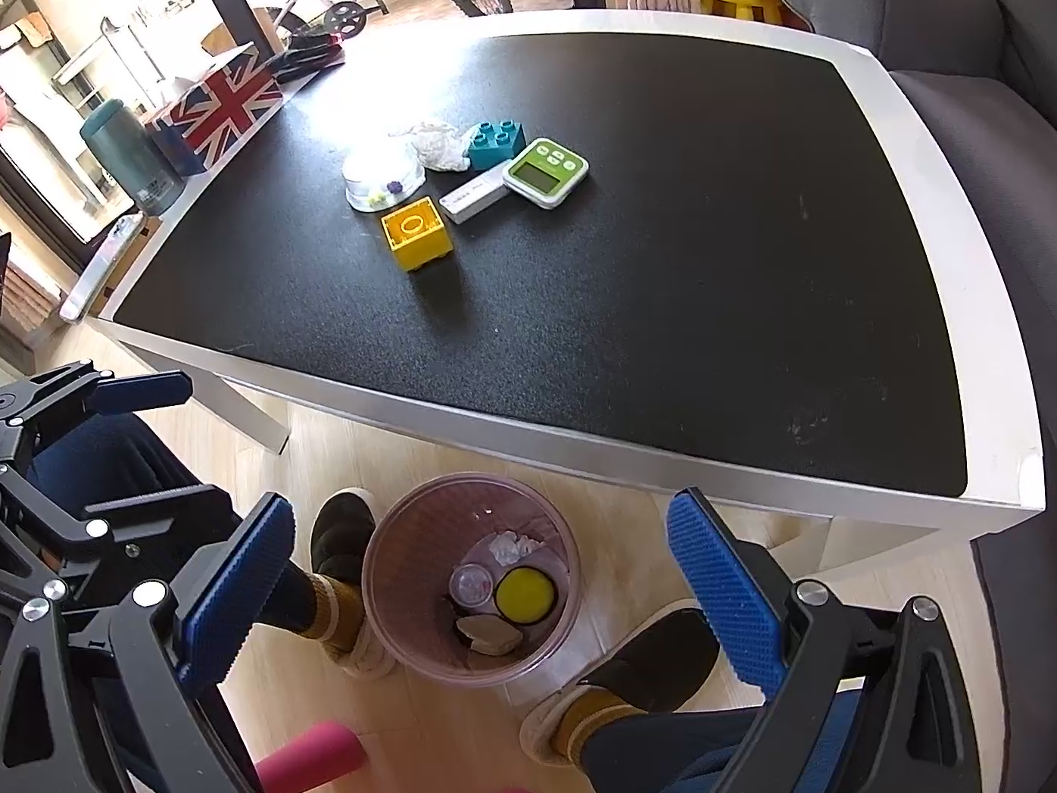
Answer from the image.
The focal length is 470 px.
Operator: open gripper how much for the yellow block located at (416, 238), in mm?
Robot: 33 millimetres or so.
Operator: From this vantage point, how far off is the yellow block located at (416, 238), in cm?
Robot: It's about 24.4 centimetres away.
